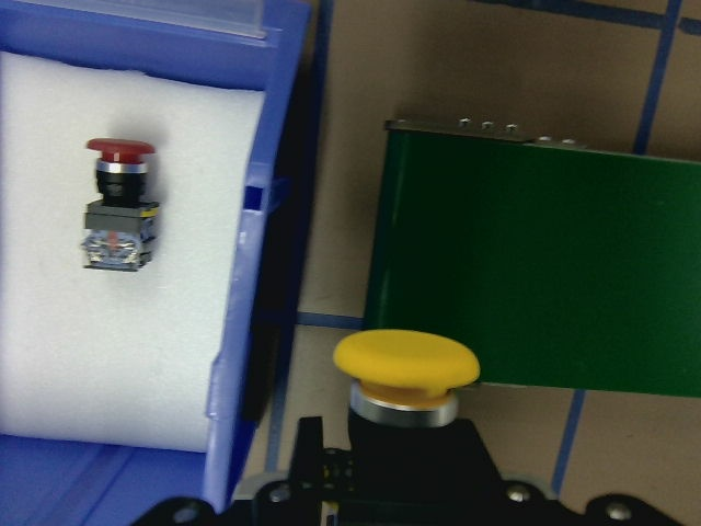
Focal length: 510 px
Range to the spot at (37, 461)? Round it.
13 inches from the camera.
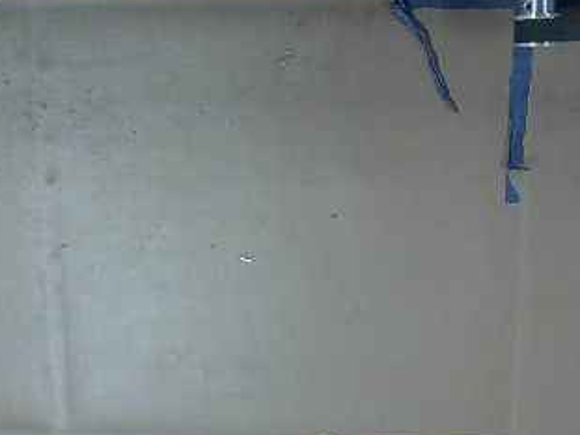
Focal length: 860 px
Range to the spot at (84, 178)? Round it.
18 inches from the camera.
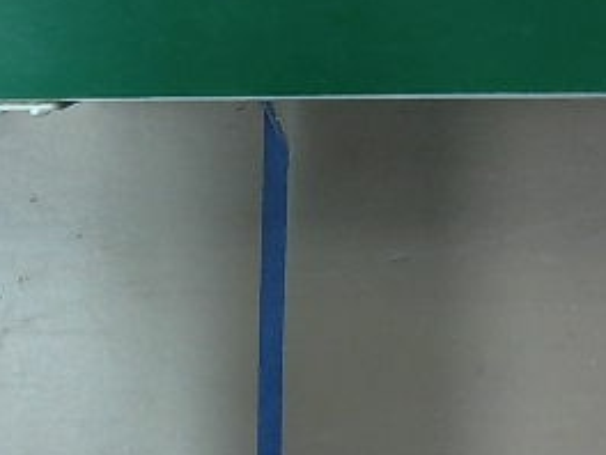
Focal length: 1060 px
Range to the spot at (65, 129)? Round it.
16 inches from the camera.
